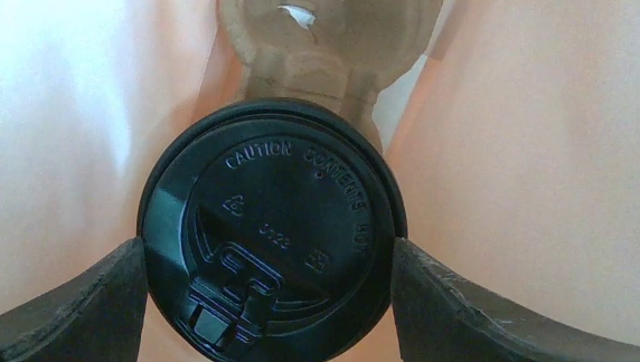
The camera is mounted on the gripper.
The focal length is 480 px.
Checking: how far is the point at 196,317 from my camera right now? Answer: Measured from the camera, the point at 196,317 is 5.4 inches away.
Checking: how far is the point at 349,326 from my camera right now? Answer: Measured from the camera, the point at 349,326 is 5.5 inches away.
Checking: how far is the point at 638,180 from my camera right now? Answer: Measured from the camera, the point at 638,180 is 9.7 inches away.
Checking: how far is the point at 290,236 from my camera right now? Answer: Measured from the camera, the point at 290,236 is 5.3 inches away.
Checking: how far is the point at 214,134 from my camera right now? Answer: Measured from the camera, the point at 214,134 is 5.0 inches away.
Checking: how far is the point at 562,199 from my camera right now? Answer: Measured from the camera, the point at 562,199 is 10.0 inches away.
